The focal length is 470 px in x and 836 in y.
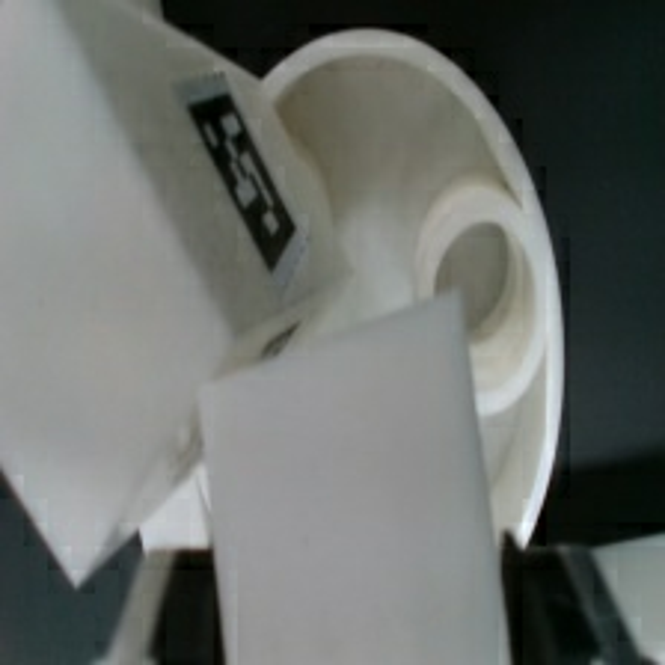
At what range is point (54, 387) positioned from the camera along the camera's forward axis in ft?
0.219

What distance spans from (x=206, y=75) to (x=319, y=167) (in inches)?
1.96

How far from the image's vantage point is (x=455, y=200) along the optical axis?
13.2 cm

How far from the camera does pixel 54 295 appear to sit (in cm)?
6.5

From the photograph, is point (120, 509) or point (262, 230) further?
point (262, 230)

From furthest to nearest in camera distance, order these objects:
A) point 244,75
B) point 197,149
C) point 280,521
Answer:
point 244,75
point 197,149
point 280,521

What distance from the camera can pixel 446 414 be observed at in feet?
0.204

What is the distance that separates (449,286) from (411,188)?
0.021 metres

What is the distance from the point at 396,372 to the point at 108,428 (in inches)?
1.62

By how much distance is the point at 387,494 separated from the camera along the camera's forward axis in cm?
6.1

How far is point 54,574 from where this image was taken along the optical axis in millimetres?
189

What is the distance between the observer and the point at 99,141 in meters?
0.061

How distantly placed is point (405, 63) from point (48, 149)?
9.2cm

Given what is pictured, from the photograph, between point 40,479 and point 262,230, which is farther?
point 262,230

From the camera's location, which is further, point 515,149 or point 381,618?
point 515,149

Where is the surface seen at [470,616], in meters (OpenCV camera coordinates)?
(0.018, 0.022, 0.065)

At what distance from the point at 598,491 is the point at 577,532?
1.1 cm

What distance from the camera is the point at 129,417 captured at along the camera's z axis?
6.7 centimetres

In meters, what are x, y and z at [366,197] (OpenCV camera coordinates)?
(0.009, -0.022, 0.142)

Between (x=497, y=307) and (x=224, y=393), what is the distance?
0.333 ft

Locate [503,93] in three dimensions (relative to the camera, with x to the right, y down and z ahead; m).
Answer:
(0.048, -0.038, 0.137)

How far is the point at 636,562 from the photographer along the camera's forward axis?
152 millimetres

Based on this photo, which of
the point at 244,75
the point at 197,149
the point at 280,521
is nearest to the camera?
the point at 280,521
